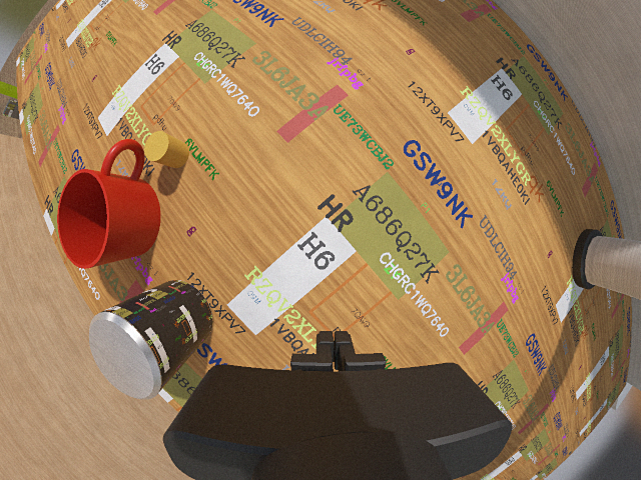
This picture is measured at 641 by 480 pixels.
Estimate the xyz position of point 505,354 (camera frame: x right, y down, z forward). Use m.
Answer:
(0.239, 0.148, 0.246)

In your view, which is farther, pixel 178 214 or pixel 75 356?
pixel 75 356

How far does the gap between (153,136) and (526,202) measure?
1.299ft

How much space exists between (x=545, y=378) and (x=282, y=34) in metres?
0.604

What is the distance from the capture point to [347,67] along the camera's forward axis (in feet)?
0.706

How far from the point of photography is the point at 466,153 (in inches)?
8.80

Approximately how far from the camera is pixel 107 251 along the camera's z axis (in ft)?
0.520

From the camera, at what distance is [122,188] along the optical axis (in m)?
0.172

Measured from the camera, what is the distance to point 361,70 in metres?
0.216

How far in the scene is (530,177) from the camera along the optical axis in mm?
226

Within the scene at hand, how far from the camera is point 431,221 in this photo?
0.230 meters

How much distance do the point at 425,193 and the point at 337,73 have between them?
14.8 centimetres

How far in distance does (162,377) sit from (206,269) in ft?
0.388

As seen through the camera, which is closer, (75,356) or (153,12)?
(153,12)

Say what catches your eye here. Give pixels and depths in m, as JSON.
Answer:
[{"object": "can", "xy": [149, 337], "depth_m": 0.135}, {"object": "cylinder", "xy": [166, 150], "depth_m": 0.183}, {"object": "mug", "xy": [123, 209], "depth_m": 0.169}]

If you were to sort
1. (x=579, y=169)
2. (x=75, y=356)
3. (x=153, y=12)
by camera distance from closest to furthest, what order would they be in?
(x=153, y=12), (x=579, y=169), (x=75, y=356)

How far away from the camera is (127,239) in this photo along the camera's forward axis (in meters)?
0.180

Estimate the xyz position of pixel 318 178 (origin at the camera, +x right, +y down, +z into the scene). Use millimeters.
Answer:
(-1, -56, 226)
